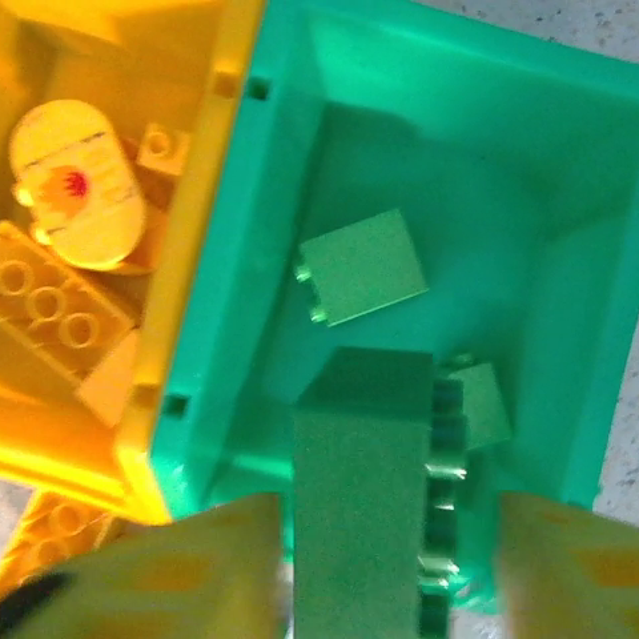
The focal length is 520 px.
To slide the yellow bin at x=191, y=226 away from the centre of the photo, which side of it should I push, left or right? Answer: Right.
If an editor dragged the two together until they overlapped, respecting occlusion by depth, which of the yellow brick at x=41, y=546 or the green brick at x=358, y=491 would stay fully visible? Answer: The green brick.
Judged from the camera's view, is the sentence 'the yellow brick at x=41, y=546 is not on the gripper's right' false or true? Answer: True.
For a vector drawn from the green brick at x=358, y=491 to the yellow brick at x=41, y=546 in image coordinates, does its horizontal component point left or right? Answer: Left.
